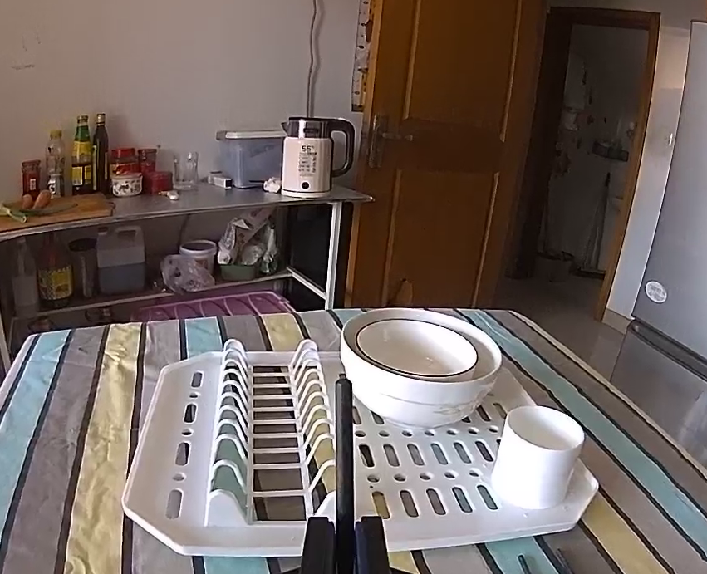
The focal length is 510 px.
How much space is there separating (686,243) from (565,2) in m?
2.690

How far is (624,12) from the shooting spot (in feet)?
8.121

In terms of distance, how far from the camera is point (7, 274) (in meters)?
1.299

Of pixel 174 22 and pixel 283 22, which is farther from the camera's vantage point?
pixel 283 22

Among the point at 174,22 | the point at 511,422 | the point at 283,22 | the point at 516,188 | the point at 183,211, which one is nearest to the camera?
the point at 511,422

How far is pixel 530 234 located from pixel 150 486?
11.454ft

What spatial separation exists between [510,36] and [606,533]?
190.9cm

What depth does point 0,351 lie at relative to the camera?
1100 millimetres

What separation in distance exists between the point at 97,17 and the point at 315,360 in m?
1.494

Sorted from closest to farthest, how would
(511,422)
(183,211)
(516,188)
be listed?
(511,422) < (183,211) < (516,188)

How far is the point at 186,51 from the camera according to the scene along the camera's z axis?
1551 millimetres

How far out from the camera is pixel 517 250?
3472 millimetres

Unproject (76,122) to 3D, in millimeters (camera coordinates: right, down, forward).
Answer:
(-857, -568, 1405)

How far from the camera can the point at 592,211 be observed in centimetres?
384.2

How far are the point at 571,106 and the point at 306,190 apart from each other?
2.921 meters

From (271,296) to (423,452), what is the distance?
1.406 m

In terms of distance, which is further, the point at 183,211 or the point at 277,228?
the point at 277,228

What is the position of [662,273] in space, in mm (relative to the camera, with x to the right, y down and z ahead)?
(714, -66, 1041)

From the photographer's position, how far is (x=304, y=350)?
0.561 meters

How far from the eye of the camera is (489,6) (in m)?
1.680

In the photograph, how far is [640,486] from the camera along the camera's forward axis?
16.73 inches

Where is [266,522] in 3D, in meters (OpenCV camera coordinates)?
(-0.063, 0.167, 0.335)

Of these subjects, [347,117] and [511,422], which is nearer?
[511,422]
